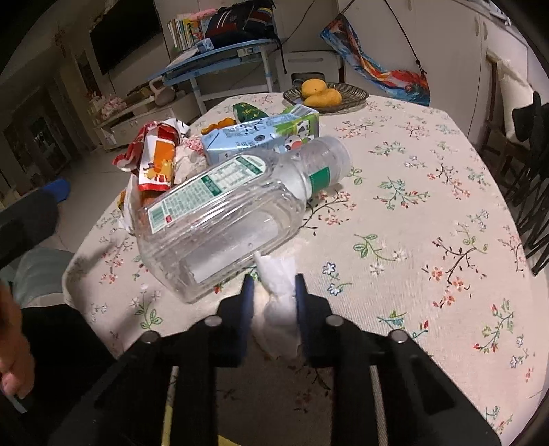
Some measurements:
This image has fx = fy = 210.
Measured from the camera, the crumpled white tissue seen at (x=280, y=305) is 4.0 inches away.
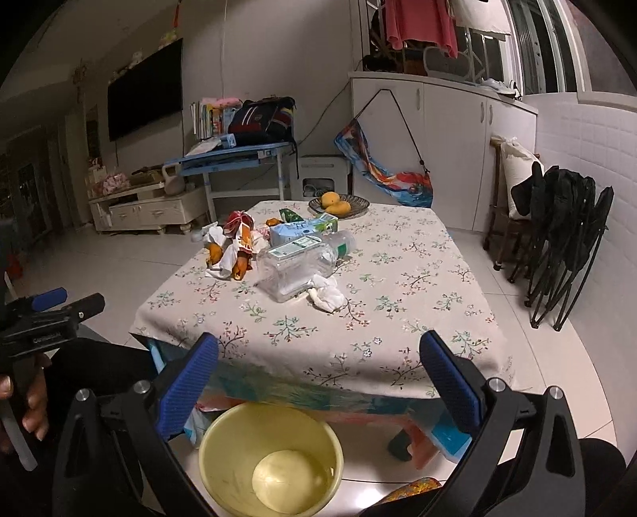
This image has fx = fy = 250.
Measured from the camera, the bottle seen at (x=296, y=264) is 12.0 inches away.
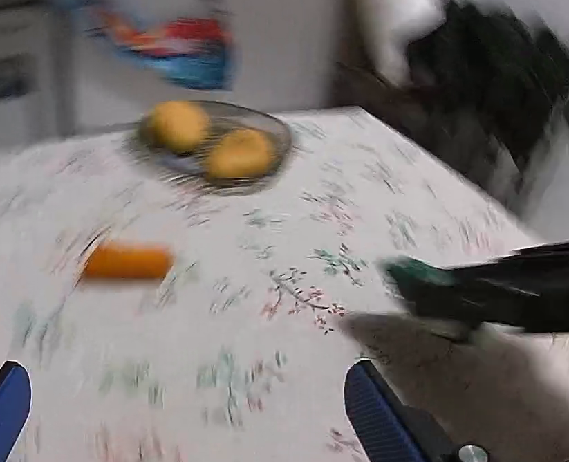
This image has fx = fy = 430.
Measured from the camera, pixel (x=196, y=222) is 11.7 inches away.
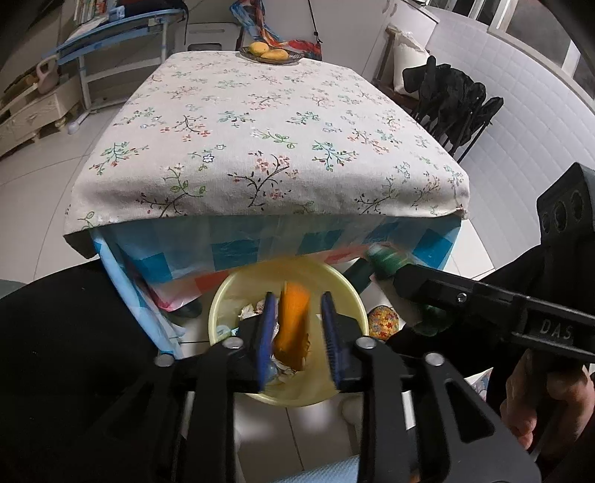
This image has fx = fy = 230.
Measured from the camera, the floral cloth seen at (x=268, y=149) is 7.2 inches away.
